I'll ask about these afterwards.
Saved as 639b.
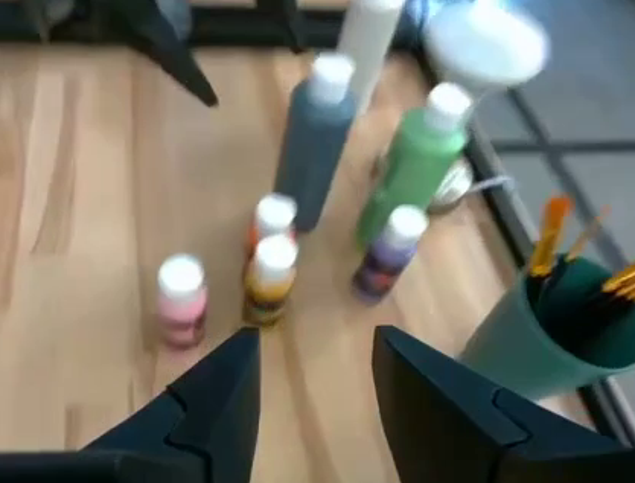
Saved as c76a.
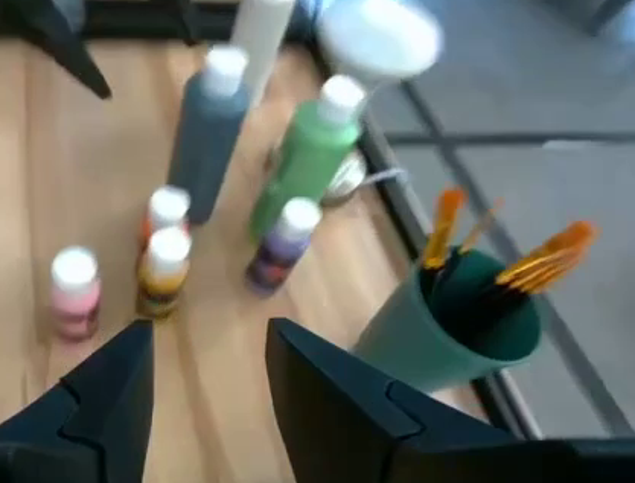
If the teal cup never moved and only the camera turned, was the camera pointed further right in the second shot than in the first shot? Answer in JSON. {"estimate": "yes"}
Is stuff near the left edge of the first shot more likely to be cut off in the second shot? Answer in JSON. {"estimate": "yes"}
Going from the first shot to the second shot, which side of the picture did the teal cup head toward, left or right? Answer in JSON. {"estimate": "left"}
